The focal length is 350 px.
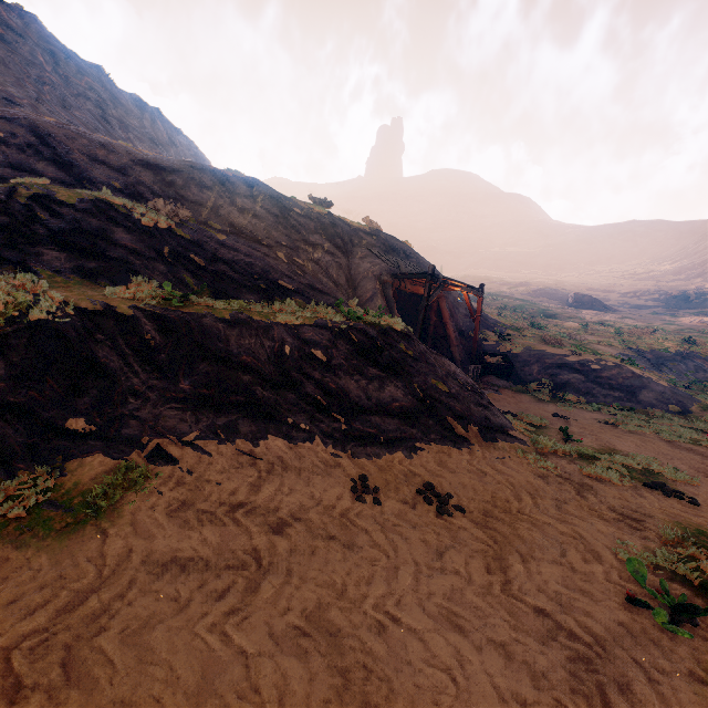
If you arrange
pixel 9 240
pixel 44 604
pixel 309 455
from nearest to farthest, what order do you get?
pixel 44 604 < pixel 309 455 < pixel 9 240

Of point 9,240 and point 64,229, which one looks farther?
point 64,229

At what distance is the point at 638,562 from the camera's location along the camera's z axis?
12.2 feet

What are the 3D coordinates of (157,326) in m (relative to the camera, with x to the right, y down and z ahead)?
(-3.36, -0.46, 6.07)

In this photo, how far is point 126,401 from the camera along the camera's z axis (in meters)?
5.17

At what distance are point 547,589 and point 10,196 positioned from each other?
39.9 feet

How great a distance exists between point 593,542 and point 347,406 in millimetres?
4298

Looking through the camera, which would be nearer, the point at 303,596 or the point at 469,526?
the point at 303,596

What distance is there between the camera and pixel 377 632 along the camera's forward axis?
3002mm

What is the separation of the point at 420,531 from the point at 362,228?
18324 mm

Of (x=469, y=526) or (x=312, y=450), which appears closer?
(x=469, y=526)

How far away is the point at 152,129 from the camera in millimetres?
34969

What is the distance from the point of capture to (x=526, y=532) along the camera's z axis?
4832mm

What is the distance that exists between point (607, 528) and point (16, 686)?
661cm

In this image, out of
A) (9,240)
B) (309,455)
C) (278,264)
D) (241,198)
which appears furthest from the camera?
(241,198)

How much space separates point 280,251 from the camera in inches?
511

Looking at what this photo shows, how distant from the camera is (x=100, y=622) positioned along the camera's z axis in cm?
277

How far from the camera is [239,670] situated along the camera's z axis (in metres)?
2.54

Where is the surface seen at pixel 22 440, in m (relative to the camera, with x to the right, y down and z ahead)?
(-3.98, 1.04, 4.25)

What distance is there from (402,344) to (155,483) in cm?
642

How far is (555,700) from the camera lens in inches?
102

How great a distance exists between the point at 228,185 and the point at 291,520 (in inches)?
542

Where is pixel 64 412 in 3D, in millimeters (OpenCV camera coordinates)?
(-3843, 772, 4703)
